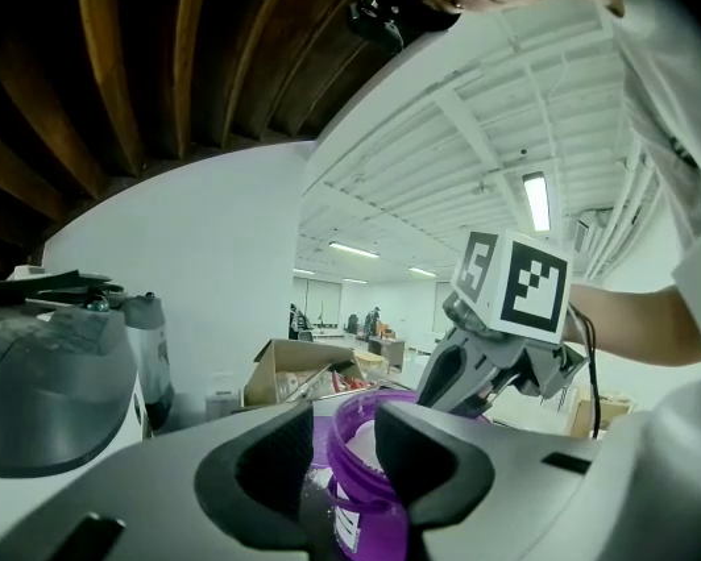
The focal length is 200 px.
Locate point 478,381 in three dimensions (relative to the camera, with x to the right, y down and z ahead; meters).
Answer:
(0.100, 0.075, 0.127)

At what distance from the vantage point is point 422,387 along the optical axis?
0.187 m

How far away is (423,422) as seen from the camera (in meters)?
0.072

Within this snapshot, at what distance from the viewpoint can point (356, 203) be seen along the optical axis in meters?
2.727

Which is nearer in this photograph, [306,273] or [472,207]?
[472,207]

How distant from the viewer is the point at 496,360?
4.79 inches

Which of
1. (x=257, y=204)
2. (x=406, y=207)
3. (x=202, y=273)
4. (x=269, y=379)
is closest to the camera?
(x=269, y=379)

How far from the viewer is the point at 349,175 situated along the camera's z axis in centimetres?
221.3

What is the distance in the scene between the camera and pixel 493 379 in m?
0.126

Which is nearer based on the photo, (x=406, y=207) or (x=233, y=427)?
(x=233, y=427)

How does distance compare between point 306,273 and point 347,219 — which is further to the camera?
point 306,273

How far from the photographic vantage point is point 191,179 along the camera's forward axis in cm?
102.9

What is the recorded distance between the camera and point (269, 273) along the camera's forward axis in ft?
4.882

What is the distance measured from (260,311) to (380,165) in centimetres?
186.3

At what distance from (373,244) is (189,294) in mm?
3688

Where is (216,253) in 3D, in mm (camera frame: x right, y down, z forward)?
(-889, -198, 1183)

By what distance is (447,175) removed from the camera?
197.2 cm

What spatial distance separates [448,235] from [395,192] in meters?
1.666

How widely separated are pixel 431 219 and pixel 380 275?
2553 millimetres

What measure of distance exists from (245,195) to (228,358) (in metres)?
1.199

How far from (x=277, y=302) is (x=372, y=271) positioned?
3868 mm

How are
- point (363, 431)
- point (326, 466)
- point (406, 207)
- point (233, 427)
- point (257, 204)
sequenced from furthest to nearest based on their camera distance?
1. point (406, 207)
2. point (257, 204)
3. point (326, 466)
4. point (363, 431)
5. point (233, 427)

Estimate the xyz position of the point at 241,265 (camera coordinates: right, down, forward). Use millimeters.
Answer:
(-773, -120, 1318)
